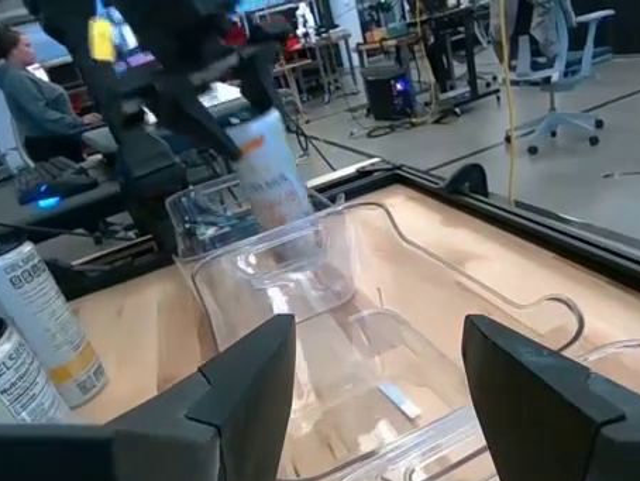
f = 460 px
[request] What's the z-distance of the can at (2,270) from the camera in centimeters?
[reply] 35.7 cm
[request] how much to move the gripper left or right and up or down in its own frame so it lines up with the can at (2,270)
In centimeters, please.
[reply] left: 27.3 cm, down: 7.8 cm
